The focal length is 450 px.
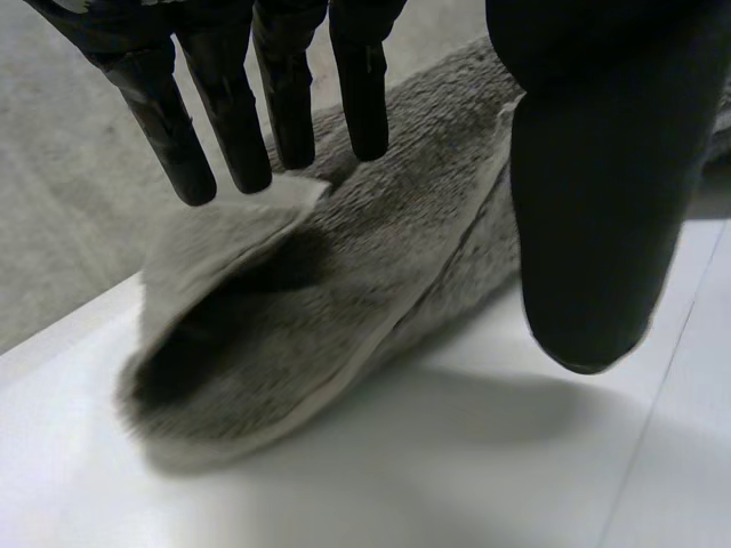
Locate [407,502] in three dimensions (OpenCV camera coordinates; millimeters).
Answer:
(15, 82, 162)

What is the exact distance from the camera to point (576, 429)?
16.9 centimetres

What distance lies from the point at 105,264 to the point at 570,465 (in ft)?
1.693

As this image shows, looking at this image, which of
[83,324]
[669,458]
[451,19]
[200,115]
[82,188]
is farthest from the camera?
[451,19]

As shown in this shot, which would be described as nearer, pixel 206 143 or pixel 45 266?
pixel 45 266

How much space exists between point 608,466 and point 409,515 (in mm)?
71

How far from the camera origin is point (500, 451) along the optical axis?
0.555ft

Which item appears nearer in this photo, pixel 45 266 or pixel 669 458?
pixel 669 458

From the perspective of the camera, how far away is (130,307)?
1.361ft

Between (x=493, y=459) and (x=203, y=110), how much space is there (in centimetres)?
56.0

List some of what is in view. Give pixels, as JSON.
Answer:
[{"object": "towel", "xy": [321, 309]}]

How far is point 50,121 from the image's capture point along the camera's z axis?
1.540 feet

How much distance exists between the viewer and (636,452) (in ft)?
0.505

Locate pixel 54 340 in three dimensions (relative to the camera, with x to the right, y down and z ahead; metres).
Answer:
(-0.290, 0.059, 0.413)

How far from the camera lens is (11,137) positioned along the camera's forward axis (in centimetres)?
44.8

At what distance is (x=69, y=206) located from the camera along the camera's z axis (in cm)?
48.3

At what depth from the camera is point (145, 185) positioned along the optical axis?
1.754 ft

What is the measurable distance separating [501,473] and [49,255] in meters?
0.505
